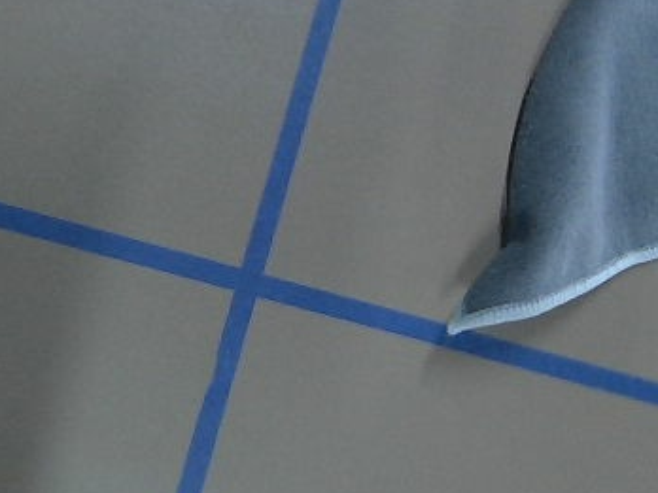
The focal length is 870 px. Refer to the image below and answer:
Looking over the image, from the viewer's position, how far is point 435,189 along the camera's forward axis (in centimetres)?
39.4

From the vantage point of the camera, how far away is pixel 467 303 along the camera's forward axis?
1.217 ft

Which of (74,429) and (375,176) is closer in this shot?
(74,429)

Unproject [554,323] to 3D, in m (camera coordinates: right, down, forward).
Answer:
(0.102, 0.035, 0.403)

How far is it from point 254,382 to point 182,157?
0.331 feet

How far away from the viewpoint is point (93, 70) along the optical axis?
0.366 metres

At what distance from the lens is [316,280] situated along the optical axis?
382mm

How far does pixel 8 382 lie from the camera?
35.6cm

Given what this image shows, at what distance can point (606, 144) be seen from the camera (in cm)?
40.2

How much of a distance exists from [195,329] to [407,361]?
94mm

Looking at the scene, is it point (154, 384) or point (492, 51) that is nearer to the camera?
point (154, 384)

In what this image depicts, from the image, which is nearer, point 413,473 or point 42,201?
point 42,201

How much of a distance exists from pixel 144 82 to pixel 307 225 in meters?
0.094

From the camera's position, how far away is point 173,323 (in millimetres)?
369

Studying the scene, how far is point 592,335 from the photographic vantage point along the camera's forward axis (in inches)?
16.00

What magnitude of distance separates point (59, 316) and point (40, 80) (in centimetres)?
10.0

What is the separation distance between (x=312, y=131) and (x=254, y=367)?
10.6 centimetres

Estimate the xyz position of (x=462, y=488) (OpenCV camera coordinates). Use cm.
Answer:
(5.8, 10.5, 39.2)

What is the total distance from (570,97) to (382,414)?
0.165m

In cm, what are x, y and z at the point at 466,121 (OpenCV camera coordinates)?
(6.2, -5.7, 39.8)

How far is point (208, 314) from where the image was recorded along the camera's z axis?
0.373 m
